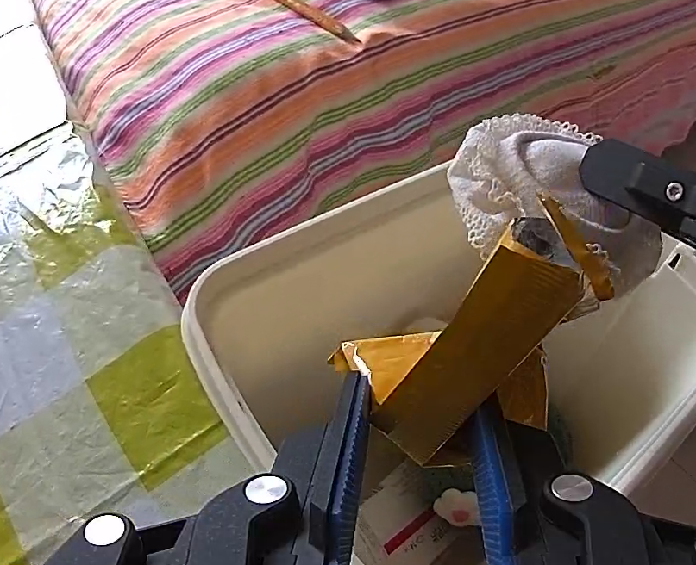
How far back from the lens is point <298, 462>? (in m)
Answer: 0.09
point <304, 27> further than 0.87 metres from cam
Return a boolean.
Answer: False
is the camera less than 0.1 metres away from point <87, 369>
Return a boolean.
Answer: False
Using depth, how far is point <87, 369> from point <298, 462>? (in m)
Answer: 0.14
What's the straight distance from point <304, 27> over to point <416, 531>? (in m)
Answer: 0.36
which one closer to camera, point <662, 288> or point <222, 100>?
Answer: point <662, 288>
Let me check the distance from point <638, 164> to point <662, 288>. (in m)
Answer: 0.14
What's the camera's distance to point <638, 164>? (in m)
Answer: 0.14
